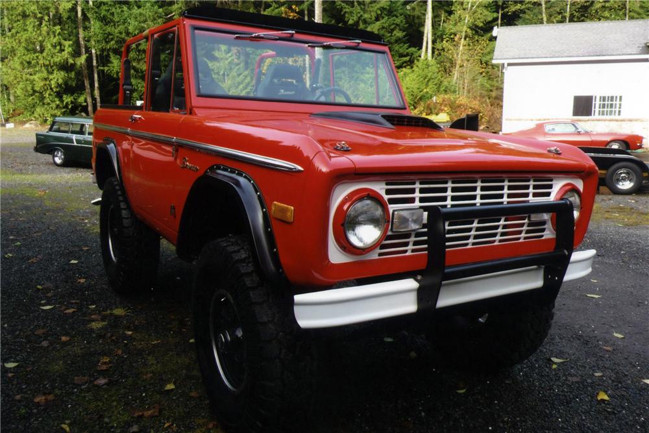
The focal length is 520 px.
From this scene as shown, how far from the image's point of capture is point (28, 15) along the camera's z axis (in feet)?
109

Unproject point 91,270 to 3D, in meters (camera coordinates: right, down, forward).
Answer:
(-2.40, 0.56, 5.39)

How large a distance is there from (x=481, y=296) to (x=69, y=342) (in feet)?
9.45

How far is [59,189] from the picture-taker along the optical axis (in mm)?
11398

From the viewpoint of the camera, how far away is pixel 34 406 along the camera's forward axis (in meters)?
2.88

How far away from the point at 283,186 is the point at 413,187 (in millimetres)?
531

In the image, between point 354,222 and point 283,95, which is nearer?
point 354,222

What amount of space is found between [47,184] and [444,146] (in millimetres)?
12167

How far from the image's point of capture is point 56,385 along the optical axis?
3.09m

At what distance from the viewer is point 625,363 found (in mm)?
3520

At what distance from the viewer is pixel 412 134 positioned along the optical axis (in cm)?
265

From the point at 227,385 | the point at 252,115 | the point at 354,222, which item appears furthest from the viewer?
the point at 252,115

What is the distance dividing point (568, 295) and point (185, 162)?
376 centimetres

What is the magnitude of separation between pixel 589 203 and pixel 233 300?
1.87 m

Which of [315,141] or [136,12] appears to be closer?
[315,141]

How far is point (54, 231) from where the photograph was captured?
721cm

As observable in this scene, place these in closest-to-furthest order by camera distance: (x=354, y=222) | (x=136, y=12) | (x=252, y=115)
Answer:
(x=354, y=222) < (x=252, y=115) < (x=136, y=12)

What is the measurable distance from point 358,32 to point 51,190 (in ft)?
31.1

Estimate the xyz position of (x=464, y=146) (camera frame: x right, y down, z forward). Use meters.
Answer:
(0.65, -0.33, 2.45)

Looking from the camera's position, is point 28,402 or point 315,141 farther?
point 28,402

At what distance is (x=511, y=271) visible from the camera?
93.8 inches

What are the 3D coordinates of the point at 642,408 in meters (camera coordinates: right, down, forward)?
(1.79, 1.08, 2.95)

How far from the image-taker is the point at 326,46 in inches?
150
